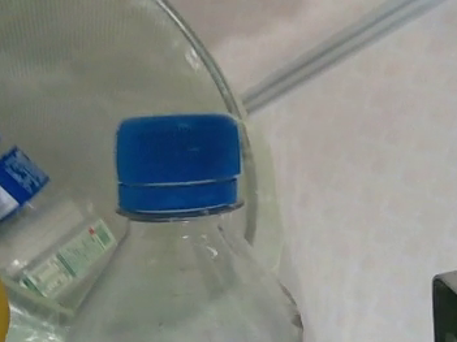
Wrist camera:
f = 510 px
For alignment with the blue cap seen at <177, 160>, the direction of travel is left.
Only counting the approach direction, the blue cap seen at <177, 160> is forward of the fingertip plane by 3.0 centimetres.
